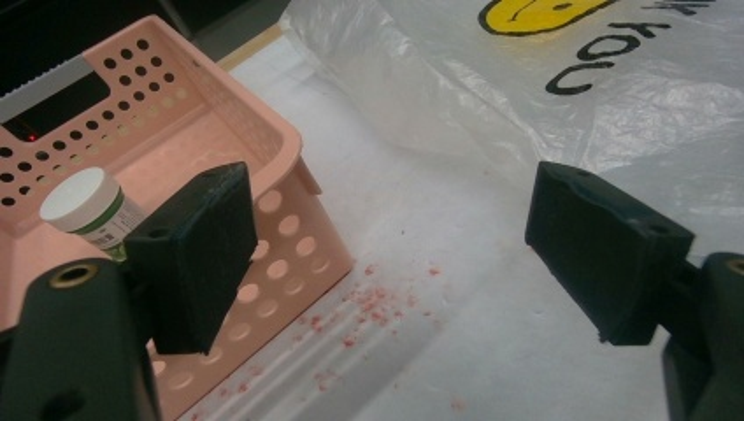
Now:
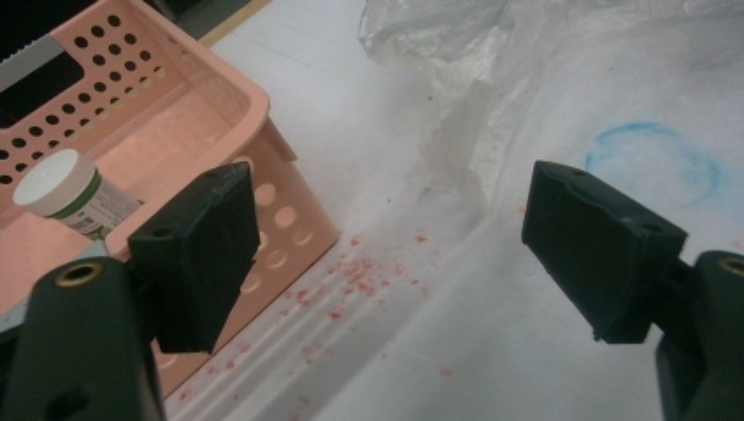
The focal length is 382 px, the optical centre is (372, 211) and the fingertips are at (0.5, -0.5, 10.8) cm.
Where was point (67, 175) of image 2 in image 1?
[94, 193]
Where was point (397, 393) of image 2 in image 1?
out of view
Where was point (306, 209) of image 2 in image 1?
[325, 239]
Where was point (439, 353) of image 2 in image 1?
[450, 386]
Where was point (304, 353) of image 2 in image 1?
[317, 379]
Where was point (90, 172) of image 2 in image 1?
[114, 190]
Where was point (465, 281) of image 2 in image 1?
[477, 316]
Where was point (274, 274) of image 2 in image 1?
[291, 300]
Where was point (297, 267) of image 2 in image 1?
[313, 294]
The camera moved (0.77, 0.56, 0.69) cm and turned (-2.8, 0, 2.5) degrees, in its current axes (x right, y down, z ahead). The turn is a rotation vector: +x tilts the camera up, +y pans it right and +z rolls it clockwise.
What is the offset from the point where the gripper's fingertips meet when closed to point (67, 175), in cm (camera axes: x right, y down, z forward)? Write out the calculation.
In image 1: (94, 193)
Lens distortion: small
With the camera's turn undone = (94, 193) rotated by (2.8, 0, -2.5) degrees = (92, 186)
Shift in x = 92 - 67 = 25 px
Pixels from centre = 92 - 372 = -280 px
Depth = (focal length · move right - pixels from centre · move ahead) / shift = (382 · 0.77 - (-280) · 0.69) / 25 = (294.14 - (-193.2)) / 25 = 487.34 / 25 = 19.5 cm
Right of the camera = (x - centre x) · depth / focal length = (67 - 372) · 19.5 / 382 = -15.6 cm
Down from the camera = (y - centre y) · depth / focal length = (175 - 211) · 19.5 / 382 = -1.8 cm
Offset = (right, down, depth) - fingertips = (-15.6, -1.8, 19.5) - (0.5, -0.5, 10.8) = (-16.1, -1.3, 8.7) cm
Between the fingers? no
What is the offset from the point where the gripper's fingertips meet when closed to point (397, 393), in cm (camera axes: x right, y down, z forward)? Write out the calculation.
In image 1: out of view, so can't triangulate
Depth by eye ≈ 13.8 cm
Right of the camera = (x - centre x) · depth / focal length = (397 - 372) · 13.8 / 382 = 0.9 cm
Down from the camera = (y - centre y) · depth / focal length = (393 - 211) · 13.8 / 382 = 6.6 cm
Offset = (right, down, depth) - fingertips = (0.9, 6.6, 13.8) - (0.5, -0.5, 10.8) = (0.4, 7.1, 3.0) cm
Between the fingers? no
